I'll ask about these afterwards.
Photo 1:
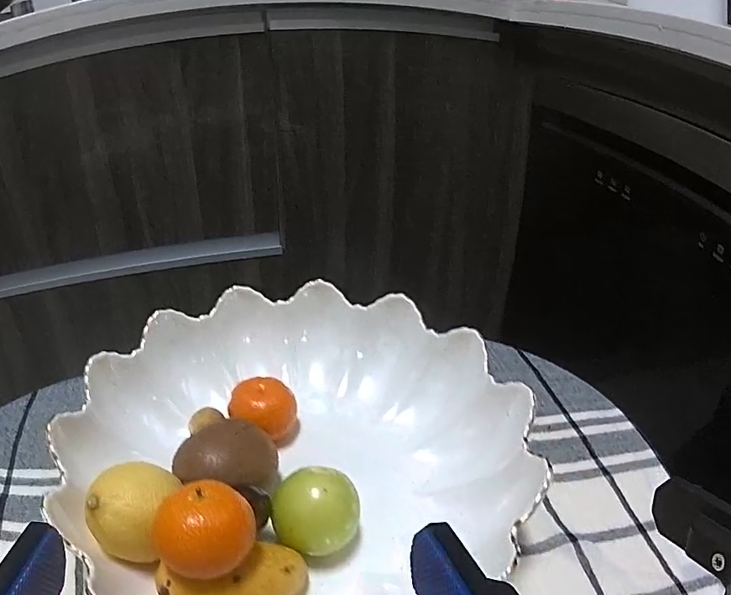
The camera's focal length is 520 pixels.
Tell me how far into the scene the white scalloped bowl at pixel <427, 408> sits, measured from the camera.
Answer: 35.5cm.
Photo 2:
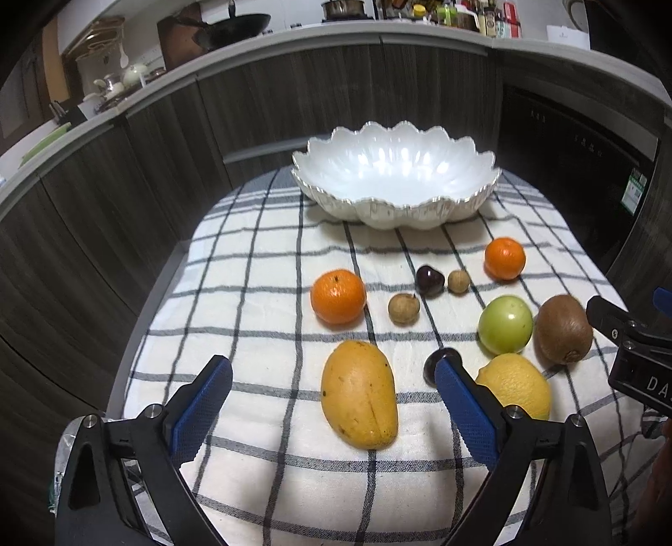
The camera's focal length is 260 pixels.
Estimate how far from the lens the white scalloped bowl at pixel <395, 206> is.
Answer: 23.0cm.
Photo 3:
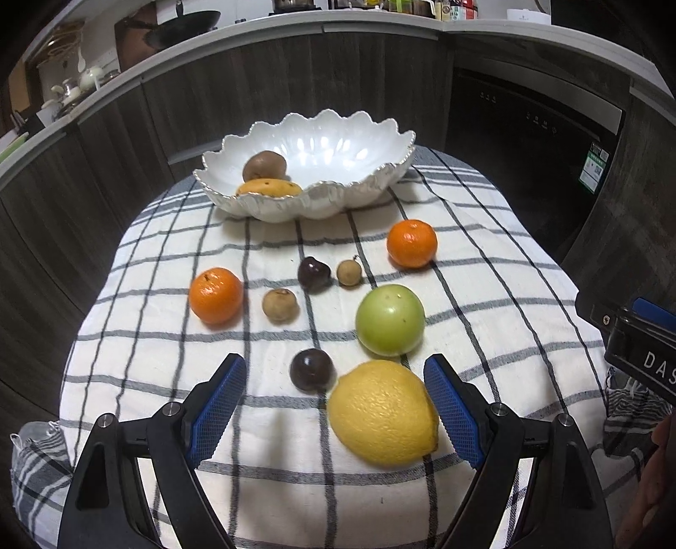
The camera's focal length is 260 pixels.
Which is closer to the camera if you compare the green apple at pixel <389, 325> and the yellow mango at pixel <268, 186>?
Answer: The green apple.
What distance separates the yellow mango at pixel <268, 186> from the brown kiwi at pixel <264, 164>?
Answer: 6.2cm.
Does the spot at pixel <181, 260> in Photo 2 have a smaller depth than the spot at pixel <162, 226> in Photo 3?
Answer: No.
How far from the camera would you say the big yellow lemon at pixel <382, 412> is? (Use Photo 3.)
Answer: 10.8cm.
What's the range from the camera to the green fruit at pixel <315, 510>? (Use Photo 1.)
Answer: 24.6cm.
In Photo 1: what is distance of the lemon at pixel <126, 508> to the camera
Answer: 21.0cm.
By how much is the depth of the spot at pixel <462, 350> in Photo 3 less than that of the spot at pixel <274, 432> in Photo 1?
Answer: 14.8cm.
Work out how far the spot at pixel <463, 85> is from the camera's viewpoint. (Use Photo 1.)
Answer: 75.9cm.
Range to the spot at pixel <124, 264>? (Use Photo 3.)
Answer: 27.0cm.
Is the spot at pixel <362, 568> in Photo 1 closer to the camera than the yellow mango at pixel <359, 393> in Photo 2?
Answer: No.
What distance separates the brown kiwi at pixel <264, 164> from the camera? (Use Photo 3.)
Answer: 29.3cm.
